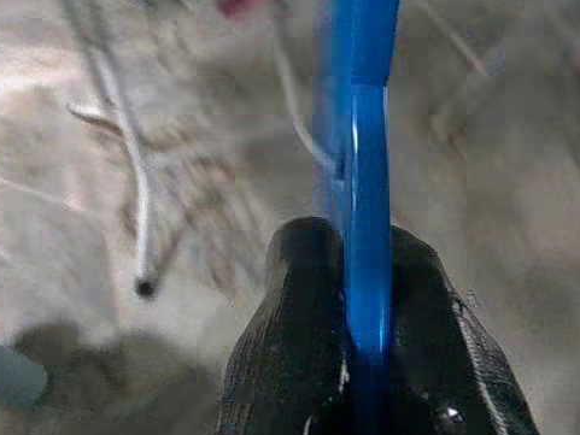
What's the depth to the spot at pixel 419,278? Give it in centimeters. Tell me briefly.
About 7.0 centimeters from the camera.
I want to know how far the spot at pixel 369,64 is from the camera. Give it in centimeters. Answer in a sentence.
It's about 7.8 centimeters away.
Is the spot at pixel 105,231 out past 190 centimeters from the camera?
No
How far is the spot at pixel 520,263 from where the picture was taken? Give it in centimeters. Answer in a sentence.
The camera is 99.1 centimeters from the spot at pixel 520,263.
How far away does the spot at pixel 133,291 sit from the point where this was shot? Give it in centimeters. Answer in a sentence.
That's 96.2 centimeters.
